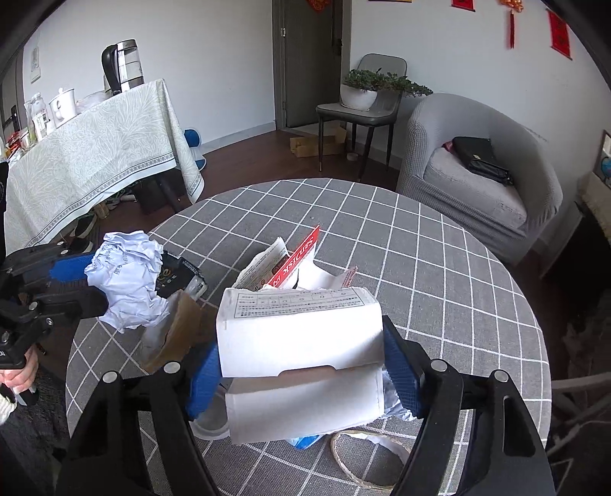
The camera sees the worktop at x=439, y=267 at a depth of 8 inches.
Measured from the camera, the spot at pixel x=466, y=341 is 6 inches away.
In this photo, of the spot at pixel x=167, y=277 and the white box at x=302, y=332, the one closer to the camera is the white box at x=302, y=332.
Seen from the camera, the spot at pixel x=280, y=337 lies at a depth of 4 inches.
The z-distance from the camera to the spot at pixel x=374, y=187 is 12 inches.
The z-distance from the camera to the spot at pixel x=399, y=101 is 43 inches.
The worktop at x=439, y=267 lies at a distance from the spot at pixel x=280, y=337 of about 7 inches.
